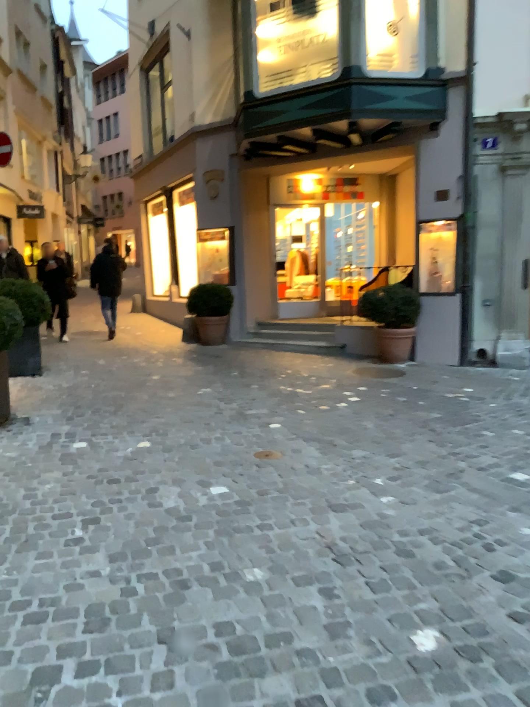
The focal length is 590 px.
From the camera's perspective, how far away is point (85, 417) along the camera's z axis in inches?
197

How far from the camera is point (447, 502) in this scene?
322 centimetres

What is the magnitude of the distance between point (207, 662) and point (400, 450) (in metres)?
2.52

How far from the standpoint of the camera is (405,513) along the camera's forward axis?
121 inches

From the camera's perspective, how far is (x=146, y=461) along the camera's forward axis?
3904 mm

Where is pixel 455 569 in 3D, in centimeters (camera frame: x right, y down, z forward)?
(82, 95, 252)

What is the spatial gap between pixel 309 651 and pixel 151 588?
0.72 m

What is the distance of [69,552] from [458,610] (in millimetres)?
1672

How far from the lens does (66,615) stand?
7.17 feet

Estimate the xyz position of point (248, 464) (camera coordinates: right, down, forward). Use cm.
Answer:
(-10, 78, 388)

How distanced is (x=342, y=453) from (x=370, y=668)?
2248 mm

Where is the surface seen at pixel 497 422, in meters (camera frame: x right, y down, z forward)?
(1.89, 0.62, 4.79)

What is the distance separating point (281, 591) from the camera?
7.72ft

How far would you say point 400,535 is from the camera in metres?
2.83

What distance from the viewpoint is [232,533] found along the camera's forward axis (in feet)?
9.39

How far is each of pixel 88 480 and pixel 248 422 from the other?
1.64 metres

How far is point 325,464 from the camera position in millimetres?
3883
